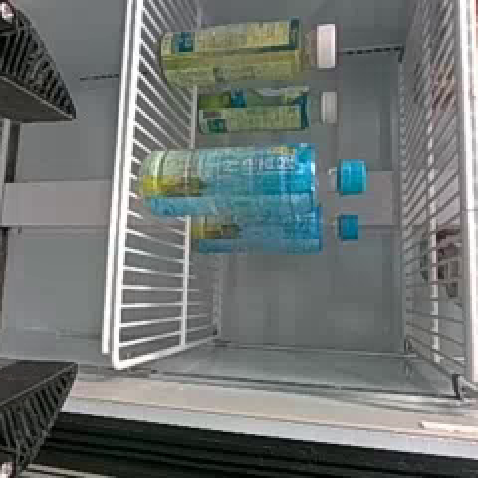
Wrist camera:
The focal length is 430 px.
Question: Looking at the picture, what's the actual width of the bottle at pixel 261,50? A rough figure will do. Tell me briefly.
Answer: I'd estimate 2 inches.

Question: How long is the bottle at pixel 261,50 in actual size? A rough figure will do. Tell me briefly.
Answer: I'd say 7 inches.

